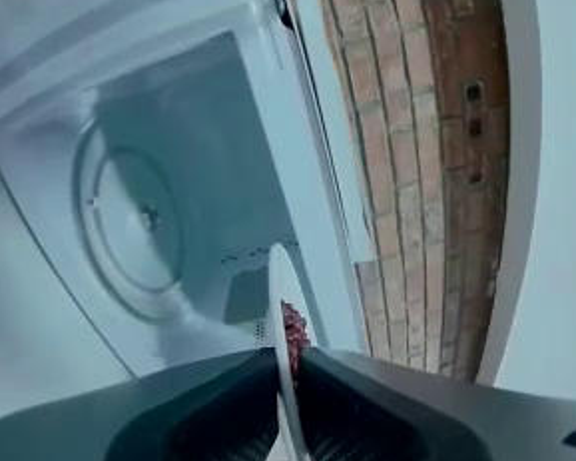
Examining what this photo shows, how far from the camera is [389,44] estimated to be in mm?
484

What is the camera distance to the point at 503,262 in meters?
0.676

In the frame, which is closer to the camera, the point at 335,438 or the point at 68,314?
the point at 335,438

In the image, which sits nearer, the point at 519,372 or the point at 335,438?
the point at 335,438

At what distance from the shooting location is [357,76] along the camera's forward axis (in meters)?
0.512

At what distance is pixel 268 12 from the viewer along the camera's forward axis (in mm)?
141

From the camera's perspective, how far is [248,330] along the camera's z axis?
0.343m

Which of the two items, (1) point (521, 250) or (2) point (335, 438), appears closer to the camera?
(2) point (335, 438)

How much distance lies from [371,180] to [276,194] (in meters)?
0.256

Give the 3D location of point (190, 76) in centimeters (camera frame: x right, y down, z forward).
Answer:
(-13.1, -20.3, 35.9)

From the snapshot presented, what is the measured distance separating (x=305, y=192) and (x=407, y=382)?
0.134 m

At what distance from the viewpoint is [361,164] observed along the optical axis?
0.598 m

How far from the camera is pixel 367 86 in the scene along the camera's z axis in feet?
1.711

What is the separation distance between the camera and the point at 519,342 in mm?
717

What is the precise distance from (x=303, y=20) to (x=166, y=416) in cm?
18.5

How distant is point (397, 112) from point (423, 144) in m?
0.092

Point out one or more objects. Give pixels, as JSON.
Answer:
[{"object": "food", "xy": [295, 328]}]

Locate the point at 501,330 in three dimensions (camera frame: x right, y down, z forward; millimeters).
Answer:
(595, 291, 735)
